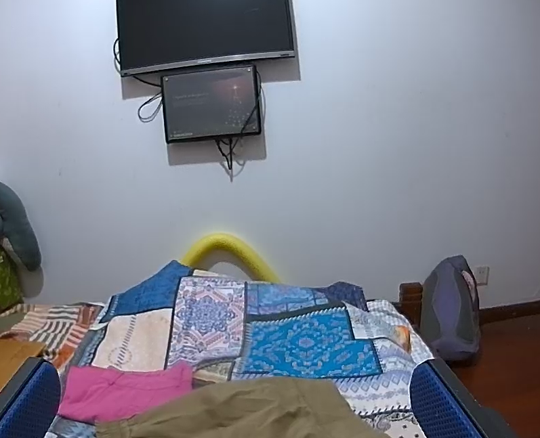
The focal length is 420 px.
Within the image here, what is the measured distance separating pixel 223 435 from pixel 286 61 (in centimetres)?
154.0

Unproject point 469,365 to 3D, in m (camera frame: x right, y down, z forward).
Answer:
(0.854, 0.597, 1.540)

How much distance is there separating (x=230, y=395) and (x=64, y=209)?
61.27 inches

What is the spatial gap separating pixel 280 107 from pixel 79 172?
3.066 ft

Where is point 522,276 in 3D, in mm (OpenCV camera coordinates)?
(1310, 271, 1867)

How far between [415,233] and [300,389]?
137.7 cm

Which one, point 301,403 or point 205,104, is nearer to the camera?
point 301,403

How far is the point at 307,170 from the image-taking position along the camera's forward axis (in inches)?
69.19

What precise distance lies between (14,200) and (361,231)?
1572 mm

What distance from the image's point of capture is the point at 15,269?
175.7 centimetres

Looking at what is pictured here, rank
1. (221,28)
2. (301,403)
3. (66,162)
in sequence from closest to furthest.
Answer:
(301,403), (221,28), (66,162)

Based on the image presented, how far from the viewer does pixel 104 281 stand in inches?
71.83

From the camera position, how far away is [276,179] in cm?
176.4

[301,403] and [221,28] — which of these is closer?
[301,403]

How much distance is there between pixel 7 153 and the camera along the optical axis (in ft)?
5.63

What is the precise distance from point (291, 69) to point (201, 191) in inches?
25.45

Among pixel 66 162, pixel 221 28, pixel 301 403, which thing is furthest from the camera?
pixel 66 162

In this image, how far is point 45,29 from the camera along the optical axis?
1.63 meters

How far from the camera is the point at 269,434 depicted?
0.45m

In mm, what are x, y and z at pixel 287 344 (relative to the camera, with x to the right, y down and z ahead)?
(36, 242, 782)

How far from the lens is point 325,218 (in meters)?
1.79

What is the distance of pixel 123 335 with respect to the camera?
2.898 ft

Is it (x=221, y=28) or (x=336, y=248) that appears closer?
(x=221, y=28)
